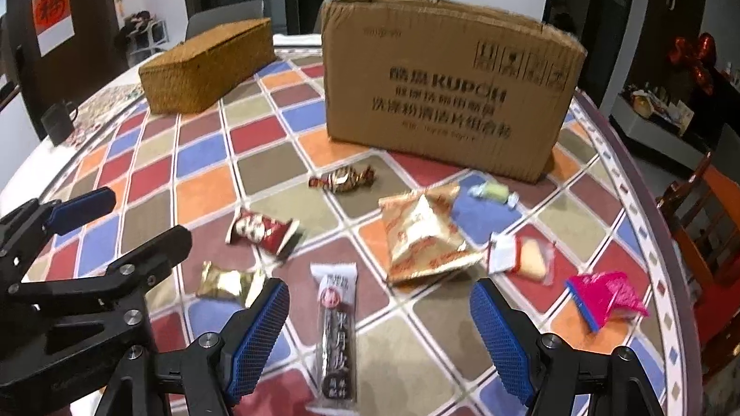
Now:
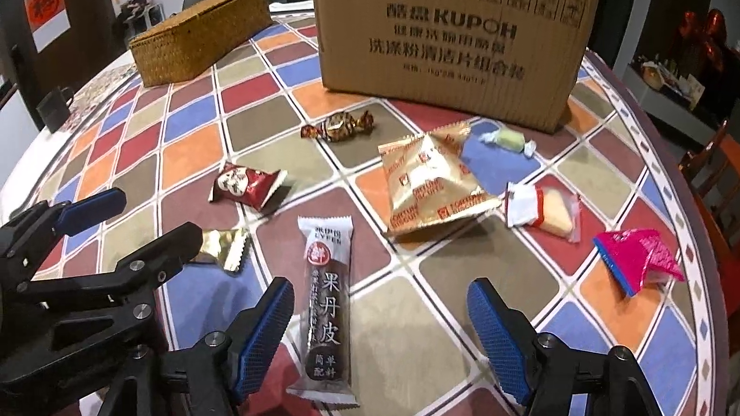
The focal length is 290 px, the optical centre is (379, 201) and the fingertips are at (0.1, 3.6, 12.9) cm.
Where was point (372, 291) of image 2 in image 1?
[374, 327]
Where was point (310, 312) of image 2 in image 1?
[324, 344]
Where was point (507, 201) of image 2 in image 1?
[489, 251]
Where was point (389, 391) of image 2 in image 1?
[388, 408]
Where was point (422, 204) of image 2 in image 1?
[417, 256]
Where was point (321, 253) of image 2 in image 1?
[333, 297]
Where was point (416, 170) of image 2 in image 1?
[412, 227]
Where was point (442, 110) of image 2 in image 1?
[436, 164]
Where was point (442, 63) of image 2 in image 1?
[437, 122]
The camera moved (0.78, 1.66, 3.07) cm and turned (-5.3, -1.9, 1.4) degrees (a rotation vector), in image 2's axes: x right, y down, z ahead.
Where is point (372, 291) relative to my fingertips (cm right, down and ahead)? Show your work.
Same point in image 1: (374, 327)
Lens distortion: small
Without the rotation = (374, 327) rotated by (5.3, 1.9, -1.4) degrees = (386, 296)
Disparity in x = 386 - 372 = 14 px
Pixels from centre = 386 - 379 = 7 px
Depth = (focal length * move right - pixels from centre * move ahead) / disparity = (290 * 0.78 - 7 * 3.07) / 14 = (226.2 - 21.49) / 14 = 204.71 / 14 = 14.6 cm
Right of the camera: about -0.4 cm
Down from the camera: about 4.7 cm
Offset = (right, down, depth) - fingertips = (-0.4, 4.7, 14.6) - (0.1, 3.6, 12.9) = (-0.5, 1.1, 1.7) cm
Would the fingertips close on that exact spot? maybe
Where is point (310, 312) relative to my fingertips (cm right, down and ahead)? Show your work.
Same point in image 1: (324, 344)
Lens distortion: significant, but it mostly cancels in the depth
Without the rotation = (324, 344) rotated by (5.3, 1.9, -1.4) degrees = (339, 312)
Disparity in x = 339 - 310 = 29 px
Pixels from centre = 339 - 379 = -40 px
Depth = (focal length * move right - pixels from centre * move ahead) / disparity = (290 * 0.78 - (-40) * 3.07) / 29 = (226.2 - (-122.8)) / 29 = 349 / 29 = 12.0 cm
Right of the camera: about -3.1 cm
Down from the camera: about 4.9 cm
Offset = (right, down, depth) - fingertips = (-3.1, 4.9, 12.0) - (0.1, 3.6, 12.9) = (-3.2, 1.3, -0.9) cm
Would the fingertips close on that exact spot? maybe
